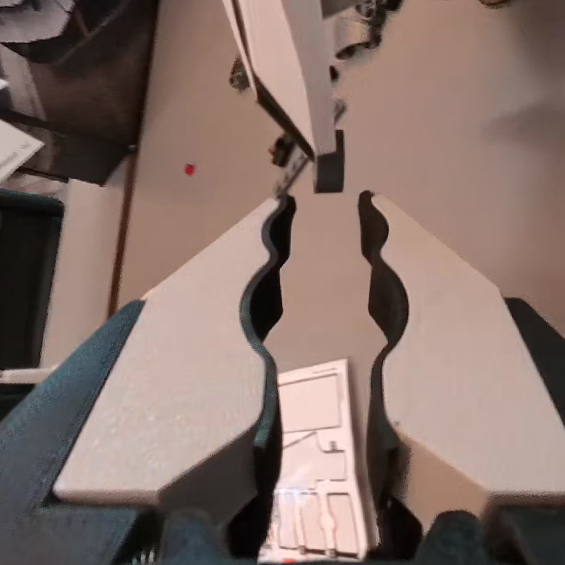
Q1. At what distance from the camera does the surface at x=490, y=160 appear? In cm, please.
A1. Looks like 18.9 cm.

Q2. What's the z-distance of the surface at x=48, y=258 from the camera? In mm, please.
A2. 1275 mm.

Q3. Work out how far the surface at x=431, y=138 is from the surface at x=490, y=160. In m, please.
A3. The distance is about 0.031 m.

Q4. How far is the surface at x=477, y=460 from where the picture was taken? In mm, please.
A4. It's roughly 66 mm from the lens.

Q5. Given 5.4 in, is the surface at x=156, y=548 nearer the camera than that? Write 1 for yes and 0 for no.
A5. 1

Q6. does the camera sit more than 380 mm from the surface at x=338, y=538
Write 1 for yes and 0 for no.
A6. 0

